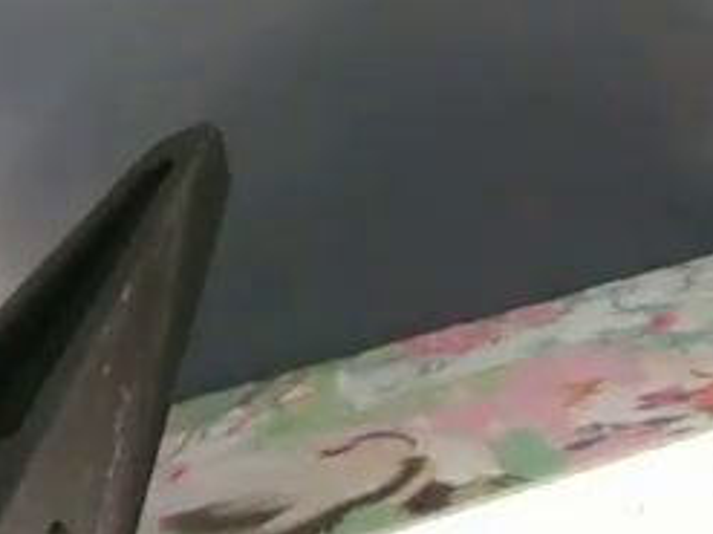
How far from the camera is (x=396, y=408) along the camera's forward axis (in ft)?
0.45

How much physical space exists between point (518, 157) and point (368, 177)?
2.6 centimetres

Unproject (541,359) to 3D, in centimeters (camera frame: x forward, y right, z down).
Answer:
(13.8, 2.8, 1.4)

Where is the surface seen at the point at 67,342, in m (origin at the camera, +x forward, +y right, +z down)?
(0.096, -0.027, 0.007)

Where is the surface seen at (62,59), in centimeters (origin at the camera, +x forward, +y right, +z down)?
(15.0, -4.4, -3.2)

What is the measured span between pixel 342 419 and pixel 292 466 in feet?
0.04

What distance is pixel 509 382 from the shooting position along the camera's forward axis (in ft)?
0.44

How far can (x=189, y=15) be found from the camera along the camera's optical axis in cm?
15.0

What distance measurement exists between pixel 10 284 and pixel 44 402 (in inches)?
2.95

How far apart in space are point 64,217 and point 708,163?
0.353 ft

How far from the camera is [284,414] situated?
0.15m

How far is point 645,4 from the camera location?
153 mm

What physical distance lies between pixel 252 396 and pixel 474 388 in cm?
4.0

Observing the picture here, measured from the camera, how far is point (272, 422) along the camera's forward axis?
14.5 centimetres

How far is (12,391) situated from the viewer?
93mm

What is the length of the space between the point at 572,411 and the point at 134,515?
0.171 feet

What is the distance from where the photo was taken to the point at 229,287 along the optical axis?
0.528 ft

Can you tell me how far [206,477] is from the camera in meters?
0.13
